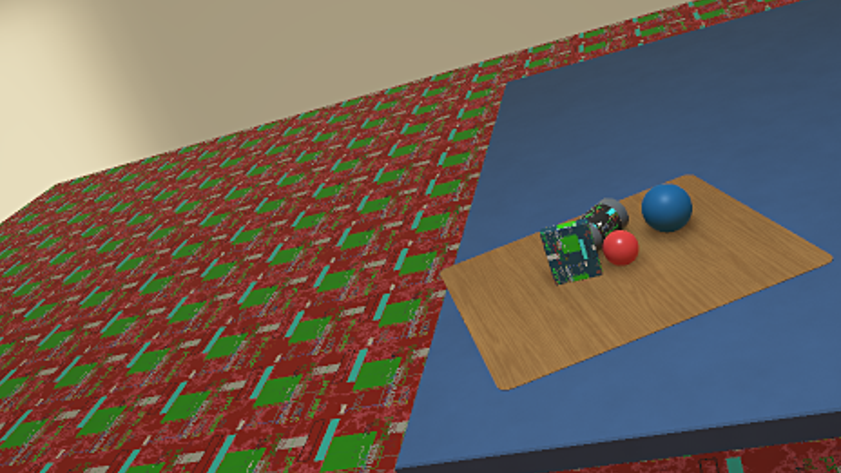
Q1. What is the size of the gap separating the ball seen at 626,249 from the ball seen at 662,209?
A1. 1.3 inches

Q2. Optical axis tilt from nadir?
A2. 67 deg

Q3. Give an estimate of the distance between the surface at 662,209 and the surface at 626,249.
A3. 2.7 inches

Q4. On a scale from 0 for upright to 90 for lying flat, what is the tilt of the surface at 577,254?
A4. 0 deg

